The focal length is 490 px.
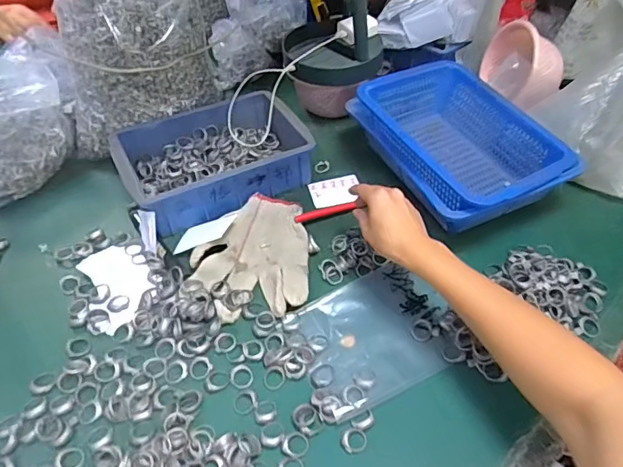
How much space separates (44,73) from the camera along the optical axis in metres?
0.737

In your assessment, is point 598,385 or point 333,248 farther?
point 333,248

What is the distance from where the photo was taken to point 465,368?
1.634ft

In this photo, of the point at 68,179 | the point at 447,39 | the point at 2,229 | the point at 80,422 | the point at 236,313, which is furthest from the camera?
the point at 447,39

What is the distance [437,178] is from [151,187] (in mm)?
409

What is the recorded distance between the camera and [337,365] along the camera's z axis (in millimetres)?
511

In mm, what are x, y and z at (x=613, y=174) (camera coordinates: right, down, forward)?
(432, -85, 656)

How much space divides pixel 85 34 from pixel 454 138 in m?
0.539

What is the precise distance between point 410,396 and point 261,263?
0.789 feet

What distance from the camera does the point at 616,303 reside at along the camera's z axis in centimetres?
53.4

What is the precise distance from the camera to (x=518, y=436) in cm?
44.5

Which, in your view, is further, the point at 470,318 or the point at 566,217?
the point at 566,217

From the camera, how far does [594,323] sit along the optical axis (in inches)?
20.34

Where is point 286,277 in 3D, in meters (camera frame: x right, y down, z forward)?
(-0.027, 0.050, 0.576)

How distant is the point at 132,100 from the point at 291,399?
0.501m

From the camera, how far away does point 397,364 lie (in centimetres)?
51.1

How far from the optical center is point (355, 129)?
78.8cm

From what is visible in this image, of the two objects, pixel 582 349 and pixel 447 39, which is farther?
pixel 447 39

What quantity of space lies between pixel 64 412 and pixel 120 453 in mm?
80

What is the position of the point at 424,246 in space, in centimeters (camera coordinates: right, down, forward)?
(11.3, 1.3, 47.7)

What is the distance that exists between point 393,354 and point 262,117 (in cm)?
45.4

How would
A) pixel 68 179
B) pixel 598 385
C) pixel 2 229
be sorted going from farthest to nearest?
pixel 68 179 > pixel 2 229 > pixel 598 385

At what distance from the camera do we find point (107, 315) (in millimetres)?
584
